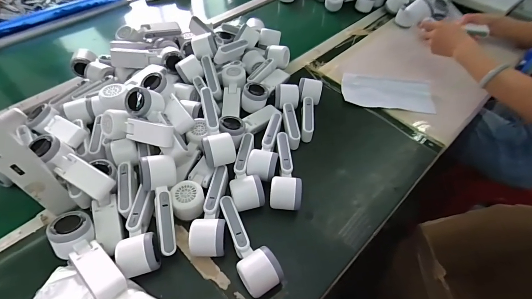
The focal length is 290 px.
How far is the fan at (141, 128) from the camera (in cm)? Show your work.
Endpoints: (100, 122), (173, 133)
True size: about 14.2 cm
Apparent size = sqrt((173 - 100)^2 + (133 - 122)^2) = 74 px
Distance from the camera = focal length * true size / apparent size = 290 * 14.2 / 74 = 55.6 cm
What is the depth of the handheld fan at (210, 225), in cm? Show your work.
Endpoints: (216, 167), (211, 257)
True size: about 15.6 cm
Apparent size = sqrt((216 - 211)^2 + (257 - 167)^2) = 90 px
Distance from the camera = focal length * true size / apparent size = 290 * 15.6 / 90 = 50.3 cm
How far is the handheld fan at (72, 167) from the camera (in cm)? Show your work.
Endpoints: (34, 139), (108, 194)
True size: about 15.9 cm
Apparent size = sqrt((108 - 34)^2 + (194 - 139)^2) = 92 px
Distance from the camera = focal length * true size / apparent size = 290 * 15.9 / 92 = 50.1 cm
